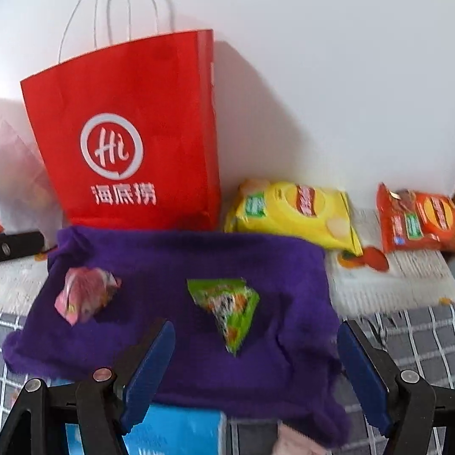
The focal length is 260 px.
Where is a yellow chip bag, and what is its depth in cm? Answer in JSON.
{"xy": [315, 215], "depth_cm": 35.2}
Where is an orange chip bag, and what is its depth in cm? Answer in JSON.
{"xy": [414, 219], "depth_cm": 36.0}
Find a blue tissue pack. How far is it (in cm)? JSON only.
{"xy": [177, 448], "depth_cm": 14.1}
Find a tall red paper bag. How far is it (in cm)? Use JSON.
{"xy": [122, 119], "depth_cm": 22.0}
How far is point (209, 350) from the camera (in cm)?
25.1
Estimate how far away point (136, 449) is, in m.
0.135
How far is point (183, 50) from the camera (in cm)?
17.1
